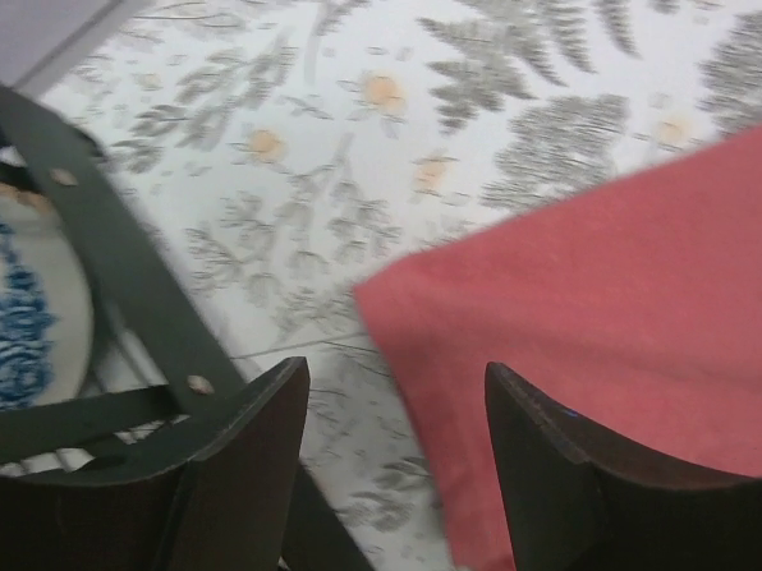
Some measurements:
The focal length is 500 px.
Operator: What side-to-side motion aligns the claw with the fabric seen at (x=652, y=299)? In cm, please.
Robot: 10.3 to the right
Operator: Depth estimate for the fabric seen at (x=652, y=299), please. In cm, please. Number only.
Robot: 20.0
